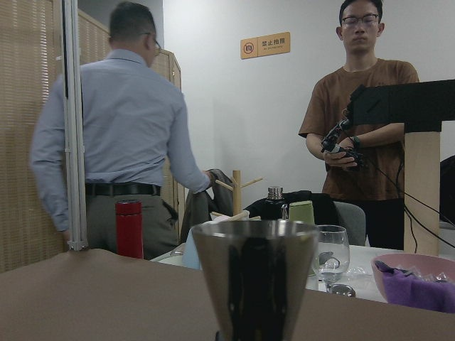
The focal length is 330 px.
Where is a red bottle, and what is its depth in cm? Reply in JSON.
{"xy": [129, 227], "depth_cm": 80.3}
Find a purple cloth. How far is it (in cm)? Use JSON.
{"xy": [415, 293], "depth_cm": 60.4}
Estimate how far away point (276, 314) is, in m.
0.139
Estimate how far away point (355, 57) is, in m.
1.472
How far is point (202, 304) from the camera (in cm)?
52.7
